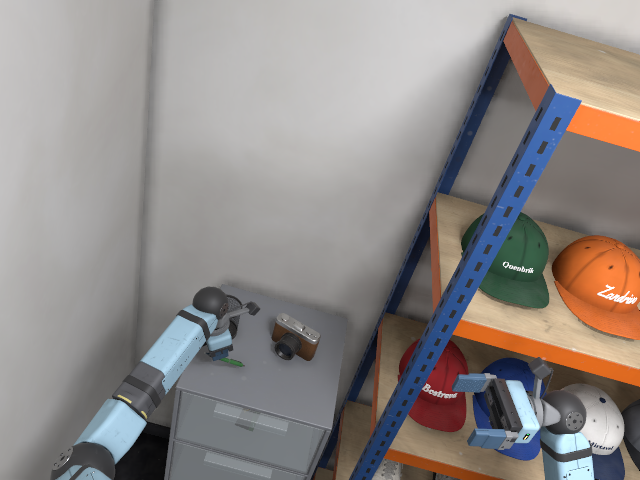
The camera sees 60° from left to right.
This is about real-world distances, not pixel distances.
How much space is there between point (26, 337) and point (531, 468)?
1.139 meters

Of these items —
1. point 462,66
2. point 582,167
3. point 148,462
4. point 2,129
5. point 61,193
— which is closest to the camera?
point 2,129

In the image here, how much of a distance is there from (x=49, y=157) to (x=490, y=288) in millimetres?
837

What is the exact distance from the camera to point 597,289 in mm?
1083

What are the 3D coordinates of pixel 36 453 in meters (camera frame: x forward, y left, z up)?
(1.256, 0.648, -0.488)

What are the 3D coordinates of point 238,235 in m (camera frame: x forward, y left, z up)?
(1.536, 0.228, 0.013)

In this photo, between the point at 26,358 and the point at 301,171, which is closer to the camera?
the point at 26,358

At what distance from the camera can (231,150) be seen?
1.385 metres

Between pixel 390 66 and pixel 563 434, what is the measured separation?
0.806 metres

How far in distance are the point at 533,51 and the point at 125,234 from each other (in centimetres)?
105.8

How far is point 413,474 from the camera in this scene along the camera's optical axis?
168.8cm

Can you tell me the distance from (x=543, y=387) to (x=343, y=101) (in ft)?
2.799

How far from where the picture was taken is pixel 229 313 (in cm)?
125.4

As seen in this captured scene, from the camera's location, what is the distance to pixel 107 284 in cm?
141.3

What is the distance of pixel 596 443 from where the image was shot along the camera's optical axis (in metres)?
1.329

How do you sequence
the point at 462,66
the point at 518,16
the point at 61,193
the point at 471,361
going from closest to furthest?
the point at 61,193 < the point at 518,16 < the point at 462,66 < the point at 471,361

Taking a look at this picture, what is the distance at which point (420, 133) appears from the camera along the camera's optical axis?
1288 mm

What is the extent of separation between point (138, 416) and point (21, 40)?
655mm

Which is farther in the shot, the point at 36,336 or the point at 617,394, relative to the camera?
the point at 617,394

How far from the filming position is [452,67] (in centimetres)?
119.1

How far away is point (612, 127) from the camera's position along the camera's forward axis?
2.485ft

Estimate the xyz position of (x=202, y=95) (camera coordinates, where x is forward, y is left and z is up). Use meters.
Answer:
(1.311, 0.280, 0.345)
